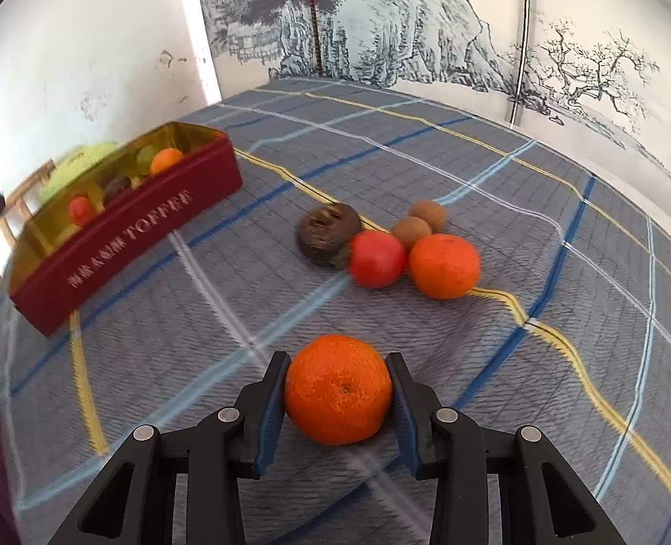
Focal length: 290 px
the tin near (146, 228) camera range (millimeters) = 189
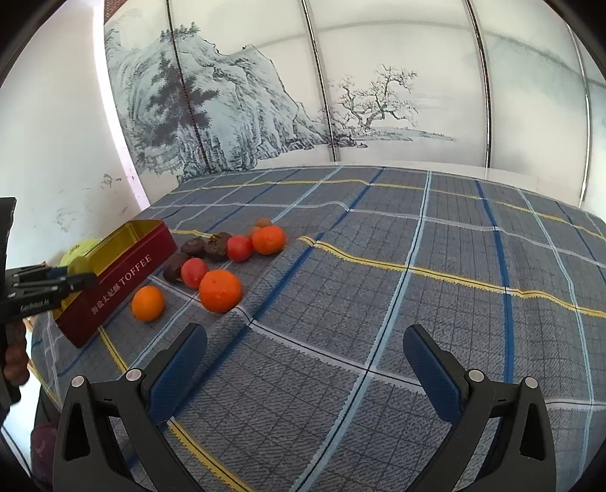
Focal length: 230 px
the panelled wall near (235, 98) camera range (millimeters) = 632
